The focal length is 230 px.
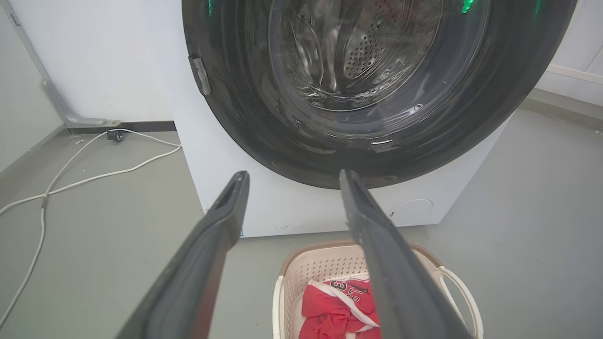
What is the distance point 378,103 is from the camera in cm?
42.0

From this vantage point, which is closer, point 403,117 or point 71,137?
point 403,117

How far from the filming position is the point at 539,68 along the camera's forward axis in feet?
1.02

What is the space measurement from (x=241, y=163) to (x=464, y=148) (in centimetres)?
39.6

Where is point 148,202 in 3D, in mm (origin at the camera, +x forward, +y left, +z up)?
(718, 478, -126)

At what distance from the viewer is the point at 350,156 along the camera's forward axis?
410 mm

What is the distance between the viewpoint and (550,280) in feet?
1.74

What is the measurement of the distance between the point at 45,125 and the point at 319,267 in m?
1.16

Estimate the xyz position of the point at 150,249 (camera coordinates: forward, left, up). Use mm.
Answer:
(591, 389, -228)

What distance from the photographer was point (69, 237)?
61.1 centimetres

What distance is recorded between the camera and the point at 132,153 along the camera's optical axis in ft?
3.02

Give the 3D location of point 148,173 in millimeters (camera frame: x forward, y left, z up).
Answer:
(825, 549, -42)

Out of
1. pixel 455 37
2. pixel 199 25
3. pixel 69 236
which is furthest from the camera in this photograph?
pixel 69 236

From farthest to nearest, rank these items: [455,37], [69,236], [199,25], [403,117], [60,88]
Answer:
1. [60,88]
2. [69,236]
3. [403,117]
4. [455,37]
5. [199,25]

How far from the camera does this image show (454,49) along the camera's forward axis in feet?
1.12

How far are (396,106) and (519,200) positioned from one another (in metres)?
0.69

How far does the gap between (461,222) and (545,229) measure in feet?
0.86

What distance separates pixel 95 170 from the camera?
83.3 cm

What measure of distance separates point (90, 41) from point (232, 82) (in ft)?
2.87

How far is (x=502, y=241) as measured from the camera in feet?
2.05

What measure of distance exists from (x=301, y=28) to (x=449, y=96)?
0.839 feet

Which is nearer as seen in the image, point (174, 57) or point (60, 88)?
point (174, 57)

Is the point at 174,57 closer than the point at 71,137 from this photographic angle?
Yes
